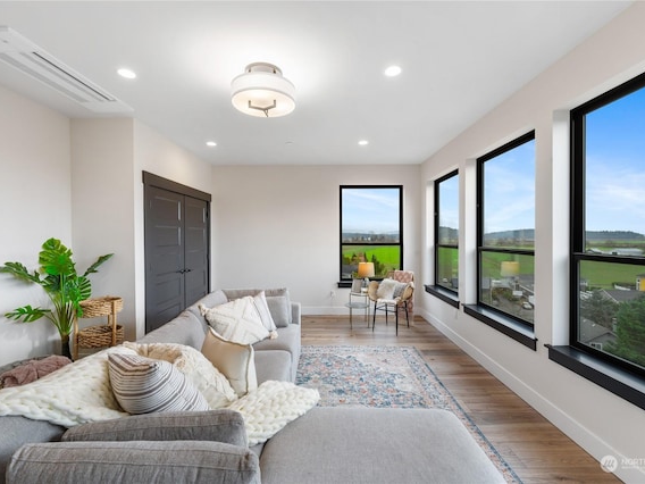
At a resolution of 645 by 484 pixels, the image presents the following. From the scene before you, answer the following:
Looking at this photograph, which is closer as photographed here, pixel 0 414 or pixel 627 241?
pixel 0 414

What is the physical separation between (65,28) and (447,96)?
2.84 metres

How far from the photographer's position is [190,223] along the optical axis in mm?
4422

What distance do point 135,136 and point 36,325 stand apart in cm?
204

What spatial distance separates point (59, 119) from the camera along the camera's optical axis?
9.76 feet

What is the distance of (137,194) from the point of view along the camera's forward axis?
125 inches

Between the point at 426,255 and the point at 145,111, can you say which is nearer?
the point at 145,111

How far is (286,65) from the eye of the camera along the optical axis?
7.13 feet

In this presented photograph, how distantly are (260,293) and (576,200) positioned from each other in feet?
8.93

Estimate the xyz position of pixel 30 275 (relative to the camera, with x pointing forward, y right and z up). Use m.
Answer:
(2.55, -2.54, -0.29)

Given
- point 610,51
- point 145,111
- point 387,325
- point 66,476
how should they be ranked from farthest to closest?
point 387,325, point 145,111, point 610,51, point 66,476

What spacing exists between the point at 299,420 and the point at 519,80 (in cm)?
293

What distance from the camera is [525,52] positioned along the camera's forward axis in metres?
2.04

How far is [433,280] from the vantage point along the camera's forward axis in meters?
5.03

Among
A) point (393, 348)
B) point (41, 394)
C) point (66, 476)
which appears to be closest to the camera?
point (66, 476)

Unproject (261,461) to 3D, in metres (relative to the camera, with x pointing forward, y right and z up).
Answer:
(1.20, -0.25, -0.90)

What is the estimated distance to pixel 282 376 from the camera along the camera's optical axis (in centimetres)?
202

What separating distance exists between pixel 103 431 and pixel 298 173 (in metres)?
4.67

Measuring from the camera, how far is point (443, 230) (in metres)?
4.79

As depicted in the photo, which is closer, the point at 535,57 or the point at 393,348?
the point at 535,57

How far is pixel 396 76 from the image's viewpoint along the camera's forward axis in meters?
2.33

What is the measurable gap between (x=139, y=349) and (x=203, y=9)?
6.21 feet

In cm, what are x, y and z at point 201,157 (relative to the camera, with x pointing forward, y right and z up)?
(475, -196, 137)
